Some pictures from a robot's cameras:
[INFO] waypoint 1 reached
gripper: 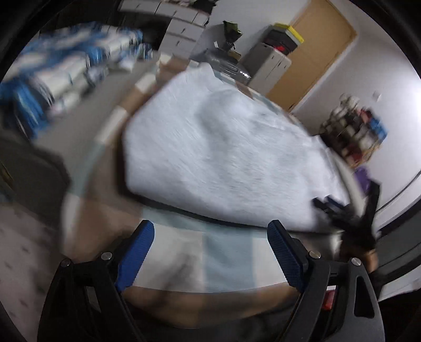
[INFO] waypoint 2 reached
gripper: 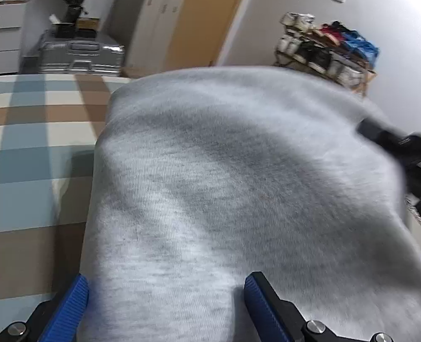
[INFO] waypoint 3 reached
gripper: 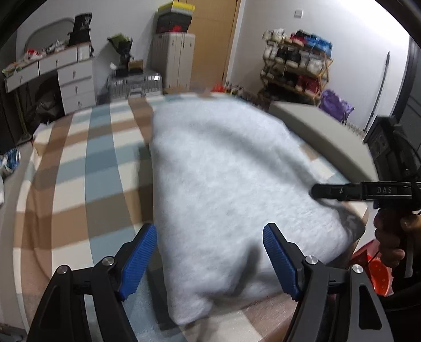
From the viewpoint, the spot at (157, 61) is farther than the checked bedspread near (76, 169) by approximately 1268 mm.
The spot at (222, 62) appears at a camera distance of 2122 mm.
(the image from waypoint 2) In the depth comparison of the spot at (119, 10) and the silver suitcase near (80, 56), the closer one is the silver suitcase near (80, 56).
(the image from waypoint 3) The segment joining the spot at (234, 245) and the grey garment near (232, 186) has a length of 57 mm.
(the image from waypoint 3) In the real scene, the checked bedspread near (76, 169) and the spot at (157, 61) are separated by 1740 mm, point to point.
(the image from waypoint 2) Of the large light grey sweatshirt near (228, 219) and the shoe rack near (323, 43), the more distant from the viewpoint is the shoe rack.
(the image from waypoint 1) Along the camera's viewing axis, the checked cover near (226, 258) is 152 mm out.
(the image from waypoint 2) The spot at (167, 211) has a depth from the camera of 126 mm.
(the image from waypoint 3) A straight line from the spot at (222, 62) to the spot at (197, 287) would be 2599 mm long.
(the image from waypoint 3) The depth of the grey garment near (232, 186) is 155 mm.
